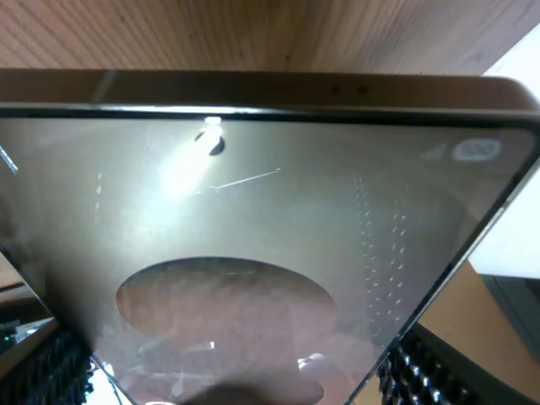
deeper of point (81, 241) and point (322, 367): point (322, 367)
range point (222, 352) to point (388, 21): 0.23 m
point (222, 352) observed depth: 0.09 m
point (305, 360) z-depth: 0.09 m
depth at point (261, 24): 0.17 m
point (295, 281) depth (from camera): 0.07 m
Euclidean point (322, 367)–point (295, 281): 0.03 m
lens-to-point (388, 21) distance: 0.24 m
